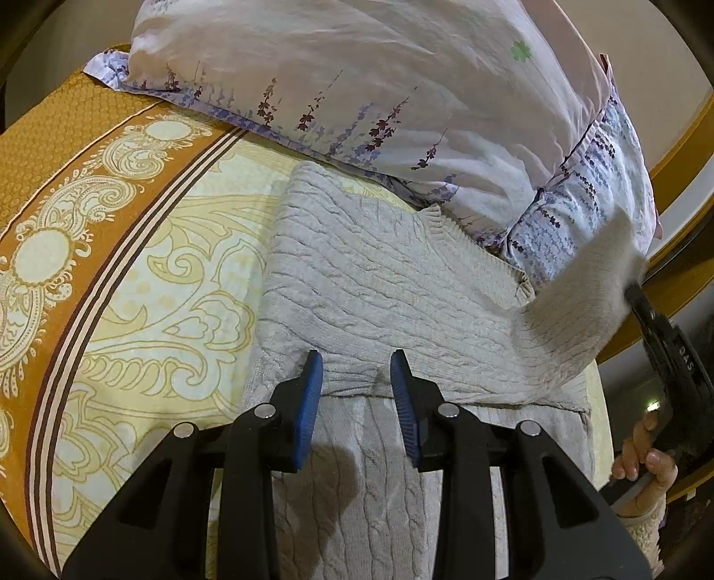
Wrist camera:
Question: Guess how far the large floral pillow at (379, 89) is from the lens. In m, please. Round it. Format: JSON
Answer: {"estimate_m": 0.18}

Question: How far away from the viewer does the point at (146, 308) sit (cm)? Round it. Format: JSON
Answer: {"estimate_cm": 10}

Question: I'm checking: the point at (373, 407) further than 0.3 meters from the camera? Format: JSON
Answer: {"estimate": false}

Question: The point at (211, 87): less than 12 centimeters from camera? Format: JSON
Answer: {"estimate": false}

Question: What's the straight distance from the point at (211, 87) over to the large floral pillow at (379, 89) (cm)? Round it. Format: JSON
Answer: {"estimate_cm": 15}

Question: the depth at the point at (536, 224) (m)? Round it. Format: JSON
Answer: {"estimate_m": 0.31}

